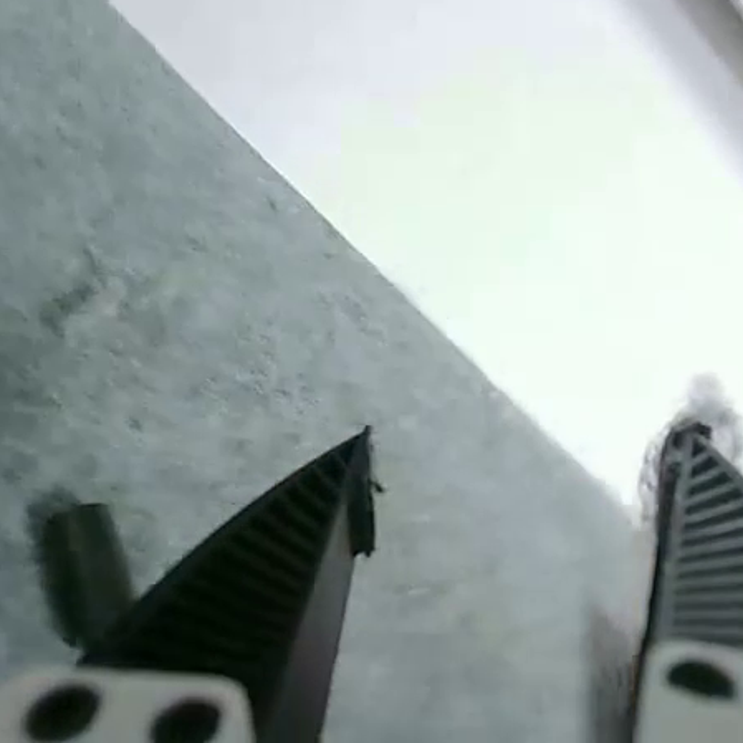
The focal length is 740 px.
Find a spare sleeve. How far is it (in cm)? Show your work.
Location: (78, 565)
Edges: (43, 585), (127, 567)
Apparent size = sqrt((127 - 43)**2 + (585 - 567)**2) = 86 px
Physical size ~ 2.1 cm
Depth = focal length * physical size / apparent size = 740 * 2.1 / 86 = 18.1 cm
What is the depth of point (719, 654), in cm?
7.8
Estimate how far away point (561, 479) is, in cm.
47.3
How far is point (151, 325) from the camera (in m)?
0.271
